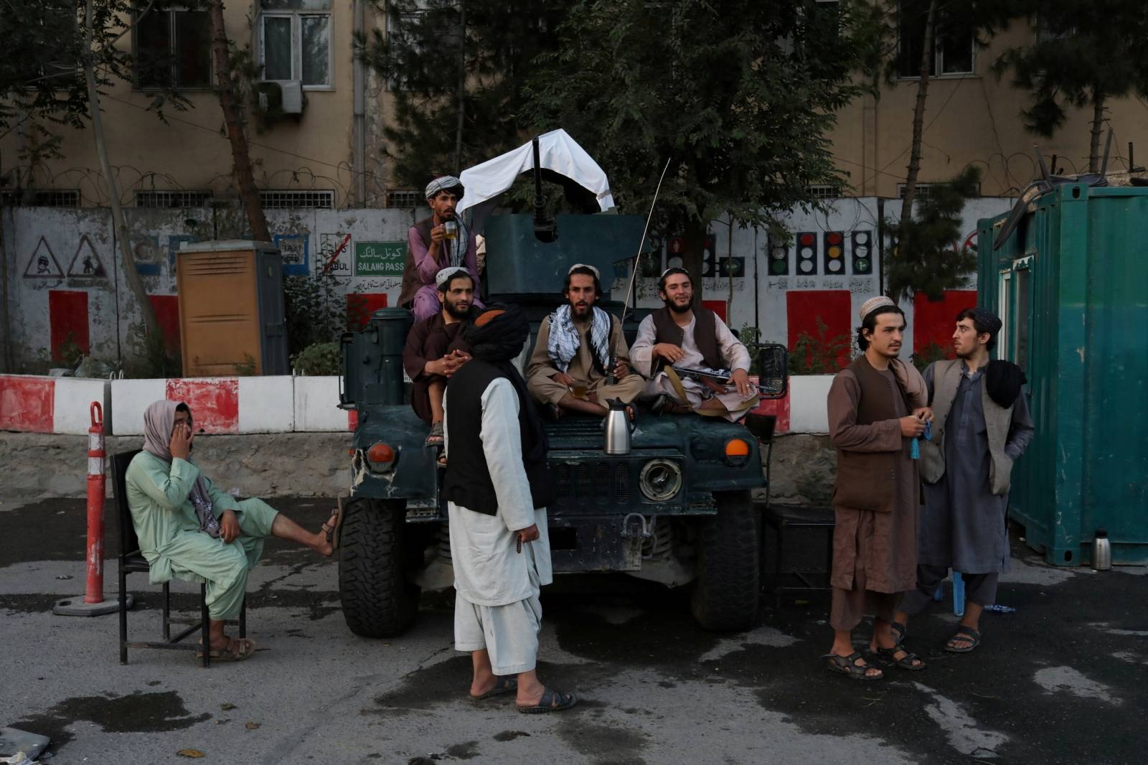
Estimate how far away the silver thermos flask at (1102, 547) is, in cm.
790.2
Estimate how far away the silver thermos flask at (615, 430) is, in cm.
592.6
